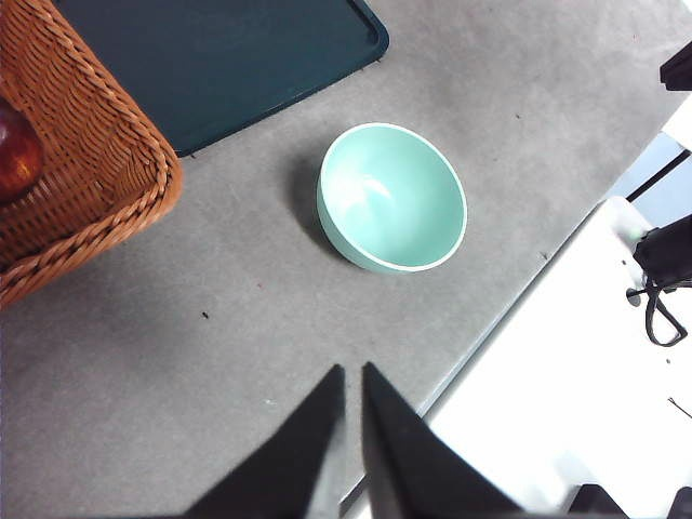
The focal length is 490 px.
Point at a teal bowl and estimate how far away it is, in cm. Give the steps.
Location: (391, 198)
Endpoints: (316, 198), (465, 198)
Apparent span = 465 − 316 = 149 px
Physical span ≈ 11.8 cm
Depth = focal length × physical span ÷ apparent span = 490 × 11.8 ÷ 149 = 38.8 cm
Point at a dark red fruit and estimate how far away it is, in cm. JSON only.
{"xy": [14, 151], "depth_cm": 26.4}
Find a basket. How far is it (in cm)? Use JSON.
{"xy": [97, 184], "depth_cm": 32.5}
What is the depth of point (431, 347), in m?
0.39
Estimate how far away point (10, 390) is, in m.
0.28
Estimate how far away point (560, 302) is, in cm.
46.4
